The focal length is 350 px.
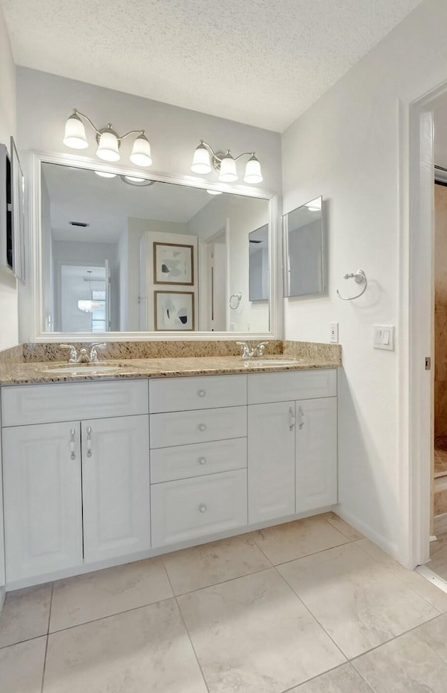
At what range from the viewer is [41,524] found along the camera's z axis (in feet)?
4.53

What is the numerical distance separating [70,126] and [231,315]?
52.9 inches

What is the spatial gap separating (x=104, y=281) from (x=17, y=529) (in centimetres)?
126

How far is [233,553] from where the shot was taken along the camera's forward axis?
1634 millimetres

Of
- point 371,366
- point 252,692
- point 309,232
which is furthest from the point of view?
point 309,232

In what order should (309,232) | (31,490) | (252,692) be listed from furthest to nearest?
(309,232), (31,490), (252,692)

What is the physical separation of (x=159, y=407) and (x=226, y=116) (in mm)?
1843

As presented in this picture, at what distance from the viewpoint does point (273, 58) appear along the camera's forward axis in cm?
169

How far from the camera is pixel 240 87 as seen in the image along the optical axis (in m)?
1.90

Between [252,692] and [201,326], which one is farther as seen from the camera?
[201,326]

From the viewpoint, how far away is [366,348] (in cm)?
171

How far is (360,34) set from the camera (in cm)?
153

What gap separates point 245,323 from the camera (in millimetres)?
2325

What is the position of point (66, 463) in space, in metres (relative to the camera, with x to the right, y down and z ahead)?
(-0.63, 0.47, 1.41)

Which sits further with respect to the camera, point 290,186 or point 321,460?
point 290,186

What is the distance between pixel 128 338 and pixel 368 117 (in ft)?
5.48

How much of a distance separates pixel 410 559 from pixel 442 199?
109 inches

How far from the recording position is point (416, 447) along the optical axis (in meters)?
1.49

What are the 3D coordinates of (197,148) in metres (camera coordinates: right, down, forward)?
(-0.15, -1.18, 2.06)

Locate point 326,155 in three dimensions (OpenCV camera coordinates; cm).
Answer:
(58, -107, 194)

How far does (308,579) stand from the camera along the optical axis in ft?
4.78

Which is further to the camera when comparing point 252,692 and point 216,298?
point 216,298

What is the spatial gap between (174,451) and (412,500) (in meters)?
1.05
